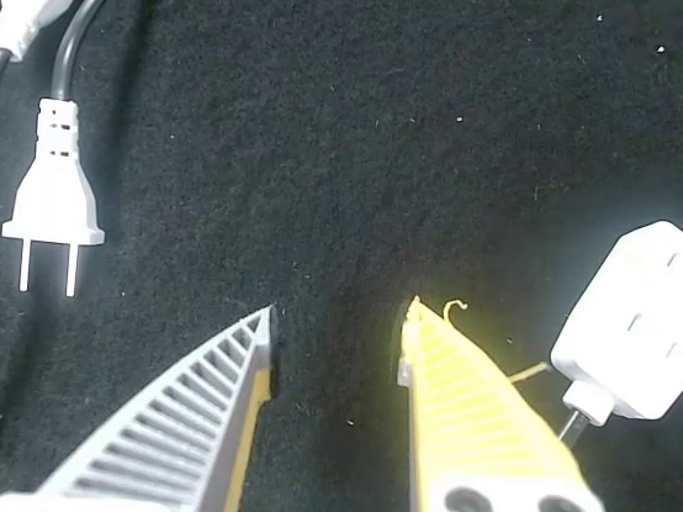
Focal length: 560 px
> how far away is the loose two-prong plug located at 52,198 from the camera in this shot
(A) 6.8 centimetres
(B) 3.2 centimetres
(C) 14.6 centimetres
(C) 14.6 centimetres
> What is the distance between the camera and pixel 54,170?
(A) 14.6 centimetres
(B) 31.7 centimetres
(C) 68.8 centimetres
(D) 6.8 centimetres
(A) 14.6 centimetres
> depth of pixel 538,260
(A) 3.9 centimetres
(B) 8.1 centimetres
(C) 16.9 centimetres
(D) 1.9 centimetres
(C) 16.9 centimetres
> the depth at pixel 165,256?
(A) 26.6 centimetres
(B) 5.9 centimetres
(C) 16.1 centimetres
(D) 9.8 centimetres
(C) 16.1 centimetres
